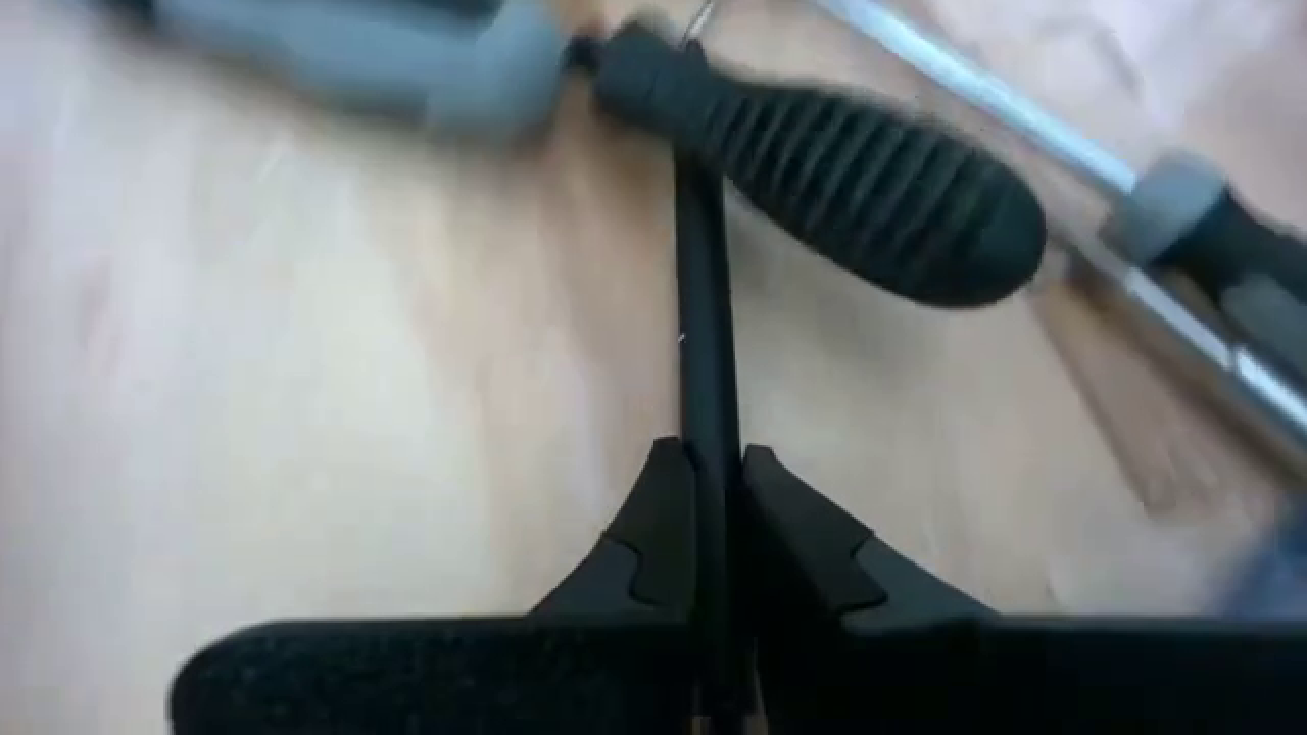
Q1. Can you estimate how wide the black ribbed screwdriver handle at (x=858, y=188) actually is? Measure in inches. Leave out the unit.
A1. 0.9

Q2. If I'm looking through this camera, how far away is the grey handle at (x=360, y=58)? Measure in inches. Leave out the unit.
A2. 4.4

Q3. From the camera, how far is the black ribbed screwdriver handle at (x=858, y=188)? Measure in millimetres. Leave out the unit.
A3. 98

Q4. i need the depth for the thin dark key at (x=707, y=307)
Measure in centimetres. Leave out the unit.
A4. 10.8

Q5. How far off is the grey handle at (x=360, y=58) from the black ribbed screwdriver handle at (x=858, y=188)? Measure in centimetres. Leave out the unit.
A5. 8.6

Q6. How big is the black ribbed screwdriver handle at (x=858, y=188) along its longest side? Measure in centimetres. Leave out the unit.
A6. 8.4

